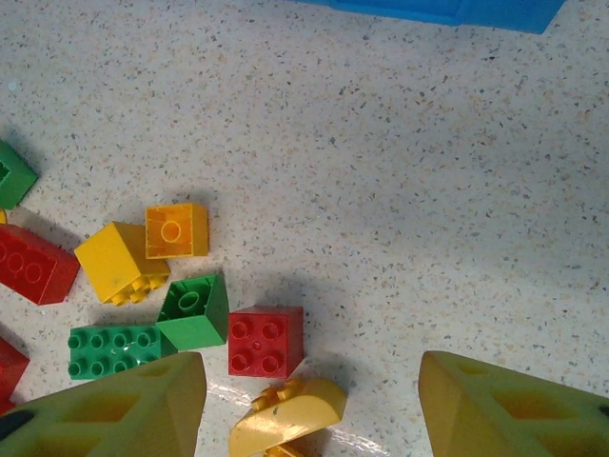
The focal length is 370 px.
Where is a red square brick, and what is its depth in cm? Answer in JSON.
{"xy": [265, 341], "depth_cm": 18.7}
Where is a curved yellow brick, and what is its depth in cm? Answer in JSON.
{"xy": [285, 414], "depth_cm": 18.8}
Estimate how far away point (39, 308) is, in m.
0.260
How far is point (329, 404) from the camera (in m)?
0.186
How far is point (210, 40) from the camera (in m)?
0.251
